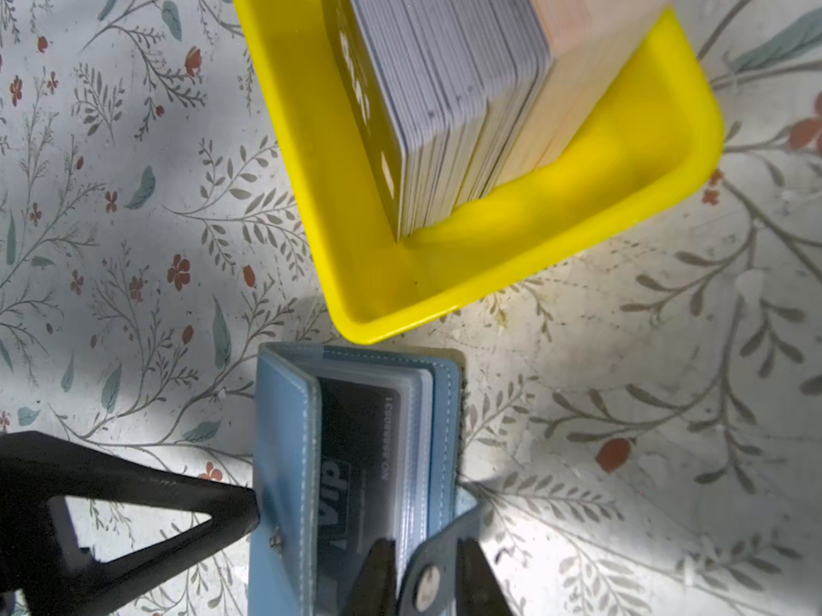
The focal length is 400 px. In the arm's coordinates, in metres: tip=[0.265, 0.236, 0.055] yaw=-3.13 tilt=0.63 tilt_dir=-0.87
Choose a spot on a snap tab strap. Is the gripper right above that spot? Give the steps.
Snap tab strap: at (429, 586)
Going straight down, the gripper lands at: (431, 563)
Error right in the image ≈ -0.001 m
Error up in the image ≈ -0.007 m
Image right, in the arm's axes = (cos(yaw), sin(yaw)) = (cos(-3.13), sin(-3.13)) = (-1.000, -0.012)
Image up, in the arm's axes = (-sin(yaw), cos(yaw)) = (0.012, -1.000)
Move = error right × image right + error up × image up = -0.001 × (-1.000, -0.012) + (-0.007) × (0.012, -1.000) = (0.001, 0.007) m
Goal = tip + move = (0.265, 0.236) + (0.001, 0.007) = (0.266, 0.243) m
Distance to move = √(0.001² + 0.007²) = 0.007 m
Lined up (within 0.02 m)? 0.007 < 0.02, so yes
